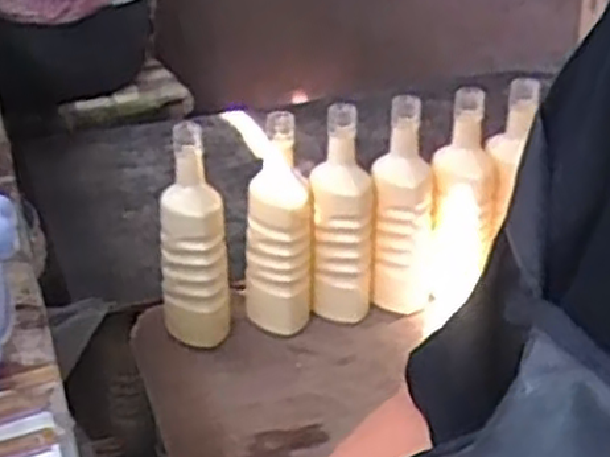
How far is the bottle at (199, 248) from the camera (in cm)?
107.8
